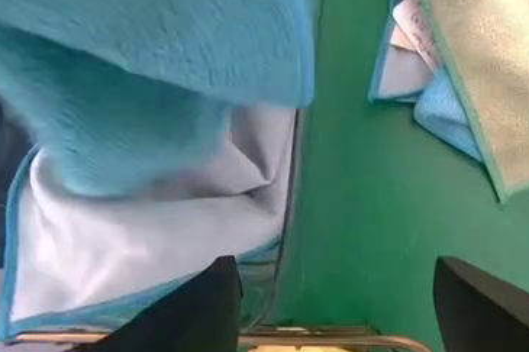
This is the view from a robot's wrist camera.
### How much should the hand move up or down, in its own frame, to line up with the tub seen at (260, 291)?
down: 10.4 cm

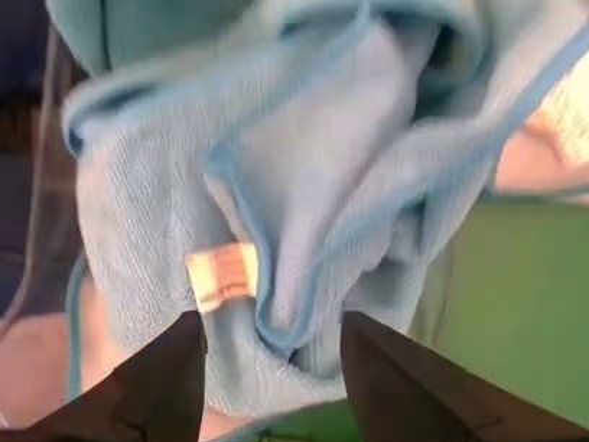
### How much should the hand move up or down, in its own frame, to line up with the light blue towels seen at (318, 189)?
up: 2.2 cm

